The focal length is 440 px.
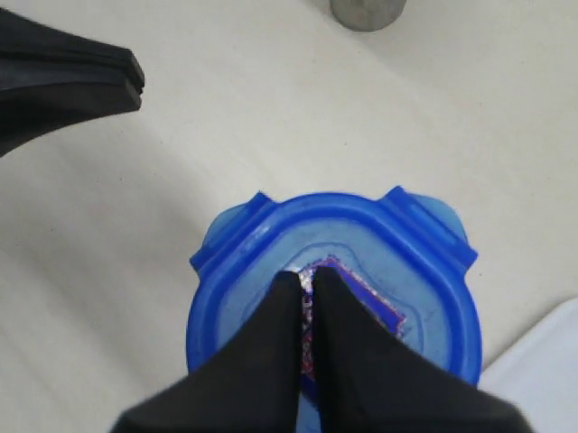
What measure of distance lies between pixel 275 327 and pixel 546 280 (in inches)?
11.34

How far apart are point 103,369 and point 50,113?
0.22 meters

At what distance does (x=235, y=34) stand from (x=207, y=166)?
0.12 m

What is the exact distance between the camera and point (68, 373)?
31.5 cm

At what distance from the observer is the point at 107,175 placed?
0.36 meters

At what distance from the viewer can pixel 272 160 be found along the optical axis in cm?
35.3

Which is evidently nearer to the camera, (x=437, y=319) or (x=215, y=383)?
(x=215, y=383)

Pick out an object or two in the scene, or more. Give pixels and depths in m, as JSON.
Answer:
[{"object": "blue lid", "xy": [361, 238], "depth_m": 0.149}]

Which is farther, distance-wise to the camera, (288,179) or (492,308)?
(288,179)

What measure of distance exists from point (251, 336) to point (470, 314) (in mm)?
81

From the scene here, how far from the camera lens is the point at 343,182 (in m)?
0.34

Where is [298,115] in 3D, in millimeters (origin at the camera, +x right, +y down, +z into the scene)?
(8, -68, 363)

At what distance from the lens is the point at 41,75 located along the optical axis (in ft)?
0.47

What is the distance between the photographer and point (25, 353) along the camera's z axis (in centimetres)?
32.1

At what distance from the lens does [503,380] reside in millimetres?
290

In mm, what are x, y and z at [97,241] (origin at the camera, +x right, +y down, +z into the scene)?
(-145, 32, 342)

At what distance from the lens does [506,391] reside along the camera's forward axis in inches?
11.33

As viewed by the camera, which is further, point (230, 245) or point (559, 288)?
point (559, 288)
